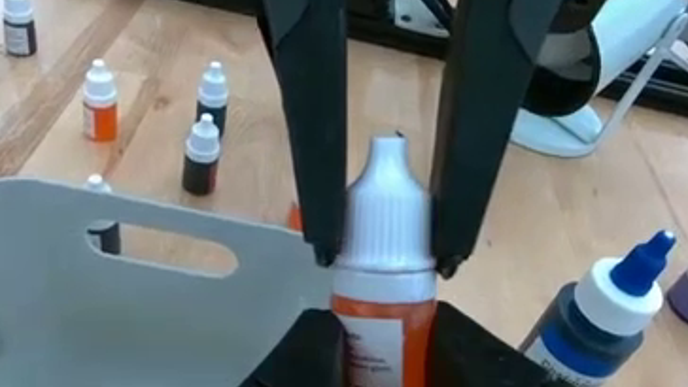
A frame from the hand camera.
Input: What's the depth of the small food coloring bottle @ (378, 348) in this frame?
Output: 9.2 cm.
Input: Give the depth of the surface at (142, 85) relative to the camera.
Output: 40.9 cm.
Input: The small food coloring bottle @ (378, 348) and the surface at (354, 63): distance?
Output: 42.4 cm.
